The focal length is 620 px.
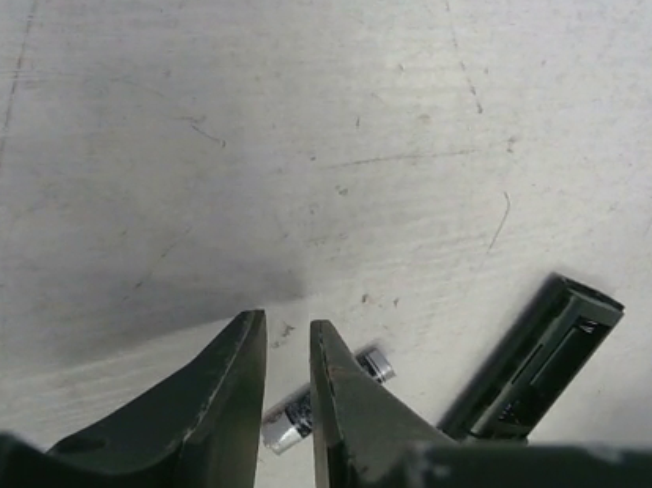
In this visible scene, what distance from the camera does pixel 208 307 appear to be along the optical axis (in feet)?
0.497

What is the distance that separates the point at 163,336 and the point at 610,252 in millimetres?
151

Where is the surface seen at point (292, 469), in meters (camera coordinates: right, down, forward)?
(-0.011, 0.074, 0.201)

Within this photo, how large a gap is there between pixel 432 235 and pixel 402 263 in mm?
11

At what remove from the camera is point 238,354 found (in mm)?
113

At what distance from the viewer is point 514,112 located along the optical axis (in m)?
0.161

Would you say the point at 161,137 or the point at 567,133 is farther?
the point at 567,133

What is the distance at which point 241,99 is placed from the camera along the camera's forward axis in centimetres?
12.7

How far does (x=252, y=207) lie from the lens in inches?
5.58

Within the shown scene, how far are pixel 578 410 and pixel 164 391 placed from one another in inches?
8.70

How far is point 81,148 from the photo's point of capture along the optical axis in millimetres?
118

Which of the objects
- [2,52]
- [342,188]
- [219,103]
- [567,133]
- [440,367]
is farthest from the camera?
[440,367]

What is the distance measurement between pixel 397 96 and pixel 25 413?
0.115 meters

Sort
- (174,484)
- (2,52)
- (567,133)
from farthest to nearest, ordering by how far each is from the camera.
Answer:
(567,133)
(2,52)
(174,484)

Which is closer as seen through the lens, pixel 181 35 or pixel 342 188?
pixel 181 35

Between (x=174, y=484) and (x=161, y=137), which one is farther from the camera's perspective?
(x=161, y=137)

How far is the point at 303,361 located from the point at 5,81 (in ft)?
0.345

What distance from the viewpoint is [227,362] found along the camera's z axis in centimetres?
10.9

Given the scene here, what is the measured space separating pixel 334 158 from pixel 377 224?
25mm

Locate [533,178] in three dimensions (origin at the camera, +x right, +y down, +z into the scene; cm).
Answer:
(5.8, -1.8, 17.7)

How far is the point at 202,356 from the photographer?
0.112 m

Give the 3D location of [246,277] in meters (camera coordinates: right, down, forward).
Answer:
(-0.020, 0.008, 0.152)

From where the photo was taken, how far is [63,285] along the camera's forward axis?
131 millimetres
